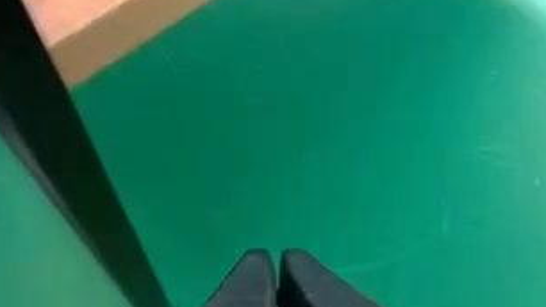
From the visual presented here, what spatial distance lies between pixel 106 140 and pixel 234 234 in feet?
0.239

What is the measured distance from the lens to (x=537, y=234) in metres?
0.236

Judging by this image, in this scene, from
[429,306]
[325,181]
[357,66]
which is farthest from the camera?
[357,66]

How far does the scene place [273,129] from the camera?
258mm

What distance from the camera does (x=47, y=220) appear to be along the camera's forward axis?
0.235 m

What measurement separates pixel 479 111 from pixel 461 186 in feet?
0.128

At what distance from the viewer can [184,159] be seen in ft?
0.821

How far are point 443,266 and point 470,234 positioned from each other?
0.018 metres

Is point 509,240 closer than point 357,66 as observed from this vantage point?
Yes

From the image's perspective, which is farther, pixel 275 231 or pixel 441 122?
pixel 441 122

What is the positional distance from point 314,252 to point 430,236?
47 mm

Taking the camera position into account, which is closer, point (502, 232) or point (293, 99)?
point (502, 232)

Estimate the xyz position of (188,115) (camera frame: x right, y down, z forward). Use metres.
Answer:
(-0.038, -0.017, 0.261)

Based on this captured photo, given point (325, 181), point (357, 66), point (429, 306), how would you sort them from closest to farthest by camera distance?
point (429, 306)
point (325, 181)
point (357, 66)

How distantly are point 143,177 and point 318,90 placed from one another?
88 mm

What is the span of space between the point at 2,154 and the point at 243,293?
0.204 metres

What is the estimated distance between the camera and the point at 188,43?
28.1 cm

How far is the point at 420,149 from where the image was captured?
254mm

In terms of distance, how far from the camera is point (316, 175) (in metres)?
0.247

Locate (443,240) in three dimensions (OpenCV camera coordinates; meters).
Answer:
(0.067, 0.034, 0.234)

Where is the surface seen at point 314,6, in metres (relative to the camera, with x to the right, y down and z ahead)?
(0.020, -0.072, 0.293)

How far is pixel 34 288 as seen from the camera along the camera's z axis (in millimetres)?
221

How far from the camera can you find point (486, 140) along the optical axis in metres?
0.257
